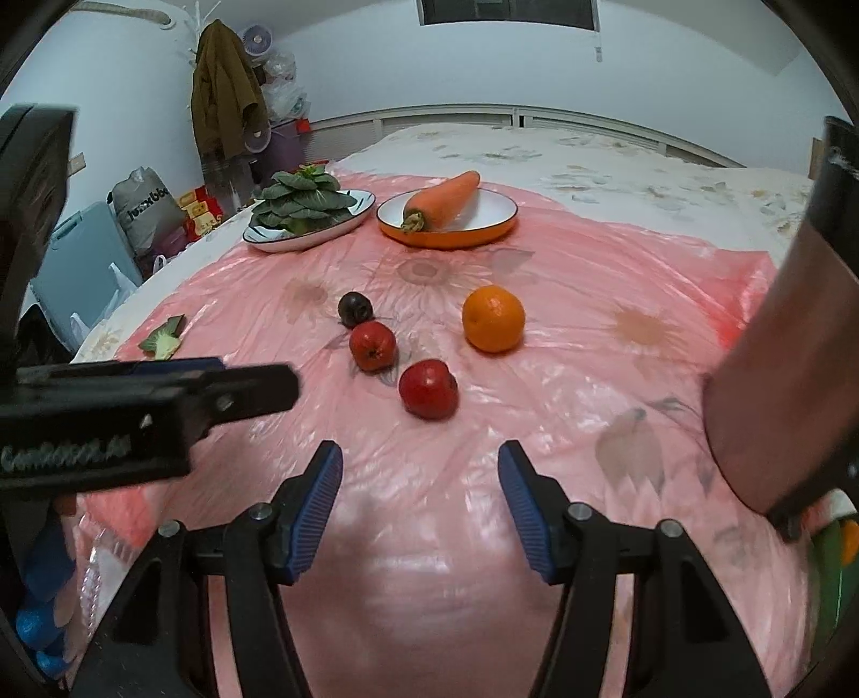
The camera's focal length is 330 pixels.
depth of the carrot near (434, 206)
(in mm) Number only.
317
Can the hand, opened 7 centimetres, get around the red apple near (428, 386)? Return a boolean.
true
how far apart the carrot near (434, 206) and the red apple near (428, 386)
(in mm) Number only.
223
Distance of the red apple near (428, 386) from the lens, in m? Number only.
0.177
